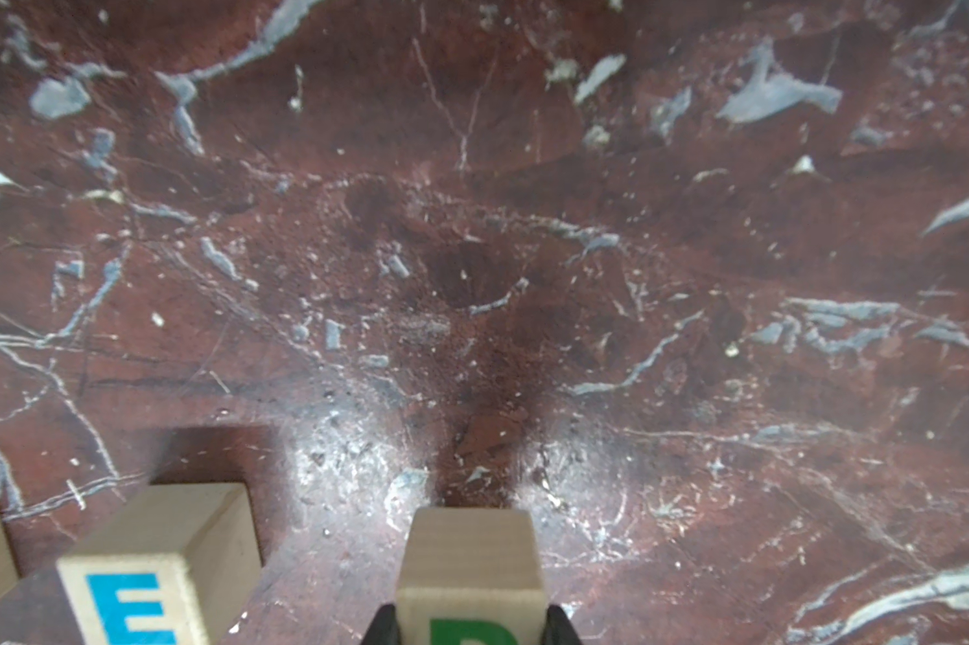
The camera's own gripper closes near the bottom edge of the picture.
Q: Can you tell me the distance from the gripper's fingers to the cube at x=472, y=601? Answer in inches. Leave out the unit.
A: 0.6
